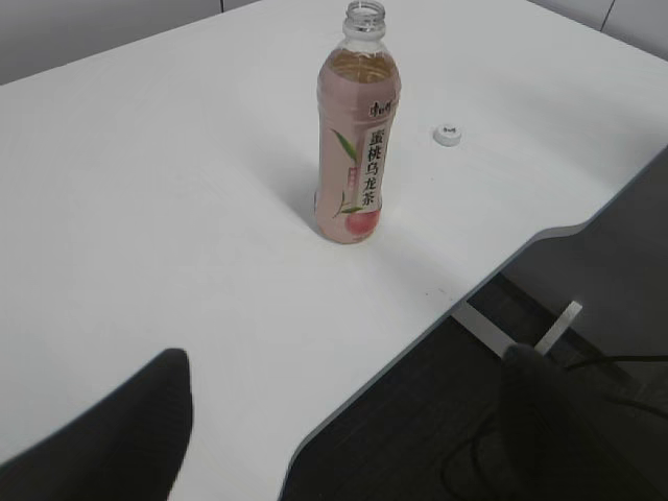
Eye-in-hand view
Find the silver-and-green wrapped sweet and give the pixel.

There isn't a silver-and-green wrapped sweet in this view.

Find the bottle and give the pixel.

(358, 136)

